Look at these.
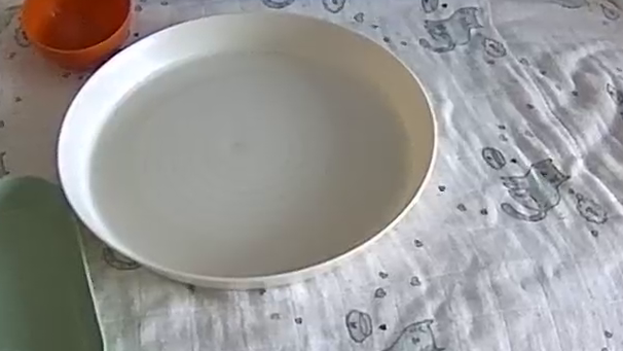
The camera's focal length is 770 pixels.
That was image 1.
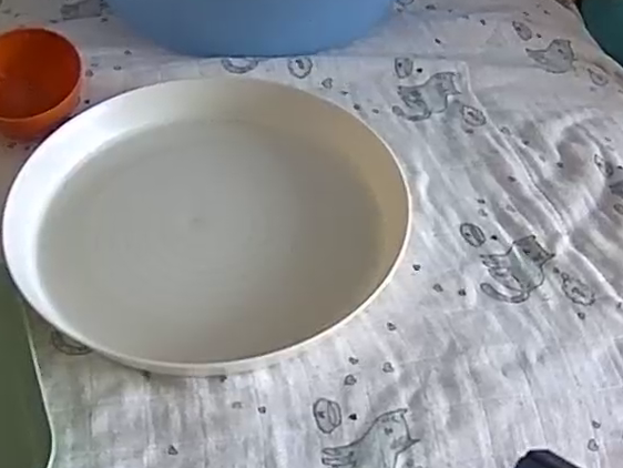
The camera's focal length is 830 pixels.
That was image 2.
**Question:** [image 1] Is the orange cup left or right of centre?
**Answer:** left

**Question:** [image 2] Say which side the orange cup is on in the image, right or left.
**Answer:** left

